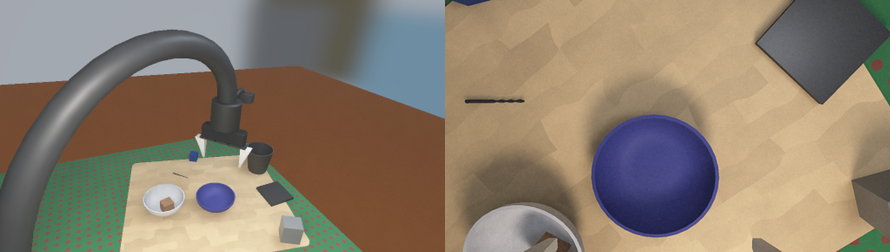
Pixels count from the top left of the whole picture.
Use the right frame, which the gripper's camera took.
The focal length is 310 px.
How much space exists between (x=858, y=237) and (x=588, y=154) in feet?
0.891

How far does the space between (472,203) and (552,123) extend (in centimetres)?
11.7

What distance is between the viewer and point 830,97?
0.268m

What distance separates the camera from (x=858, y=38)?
0.260 m

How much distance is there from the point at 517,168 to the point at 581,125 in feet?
0.248

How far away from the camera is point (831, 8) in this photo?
256 mm

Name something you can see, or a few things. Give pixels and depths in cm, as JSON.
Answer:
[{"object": "bowl", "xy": [655, 175], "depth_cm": 28.8}, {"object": "tile", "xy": [823, 43], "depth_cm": 26.1}]

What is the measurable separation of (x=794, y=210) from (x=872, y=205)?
6.4 cm

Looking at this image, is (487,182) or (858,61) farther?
(487,182)

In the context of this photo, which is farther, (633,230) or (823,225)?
(823,225)

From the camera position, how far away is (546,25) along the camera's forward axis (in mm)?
272

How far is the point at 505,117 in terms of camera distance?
28.7cm

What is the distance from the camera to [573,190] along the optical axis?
0.973 feet

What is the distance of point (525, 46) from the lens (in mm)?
276

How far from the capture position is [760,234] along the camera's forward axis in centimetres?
29.9

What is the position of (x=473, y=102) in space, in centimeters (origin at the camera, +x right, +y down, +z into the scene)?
(-17.8, -2.1, 28.2)

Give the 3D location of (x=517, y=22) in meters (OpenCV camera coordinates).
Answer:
(-0.133, -0.092, 0.273)
